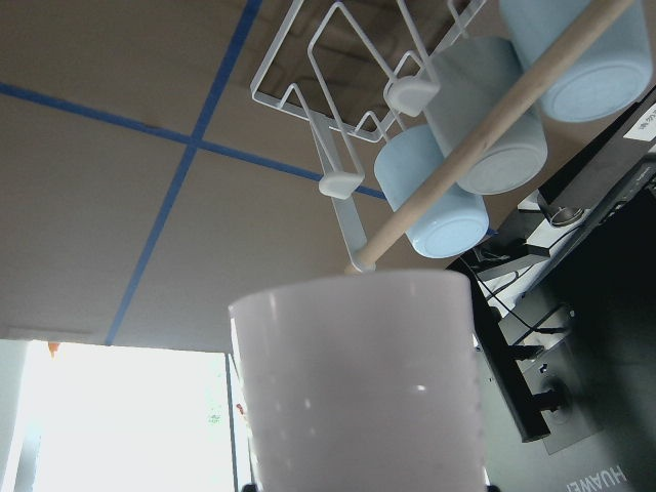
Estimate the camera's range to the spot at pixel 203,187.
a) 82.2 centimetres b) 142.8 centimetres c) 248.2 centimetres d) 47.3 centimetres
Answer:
d) 47.3 centimetres
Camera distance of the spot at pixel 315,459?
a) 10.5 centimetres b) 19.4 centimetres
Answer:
a) 10.5 centimetres
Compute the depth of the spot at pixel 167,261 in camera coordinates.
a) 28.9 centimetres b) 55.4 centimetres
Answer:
b) 55.4 centimetres
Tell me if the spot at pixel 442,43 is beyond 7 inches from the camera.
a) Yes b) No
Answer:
a) Yes
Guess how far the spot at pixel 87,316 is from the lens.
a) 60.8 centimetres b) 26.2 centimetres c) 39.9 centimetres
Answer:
a) 60.8 centimetres
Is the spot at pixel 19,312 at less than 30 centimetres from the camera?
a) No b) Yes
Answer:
a) No
